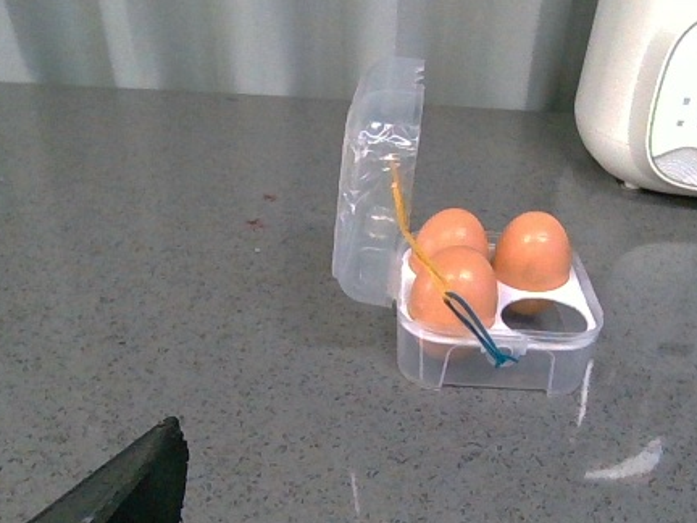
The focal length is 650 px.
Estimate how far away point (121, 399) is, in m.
0.295
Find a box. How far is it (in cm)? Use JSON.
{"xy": [550, 344], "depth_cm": 29.5}
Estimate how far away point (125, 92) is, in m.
0.730
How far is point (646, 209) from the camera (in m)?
0.510
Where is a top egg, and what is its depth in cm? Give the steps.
Pixel: (533, 249)
Edge pixels: (496, 251), (570, 251)
Apparent span = 570 - 496 = 74 px
Physical span ≈ 3.7 cm
Distance from the camera = focal length * physical span / apparent span = 650 * 3.7 / 74 = 32.5 cm
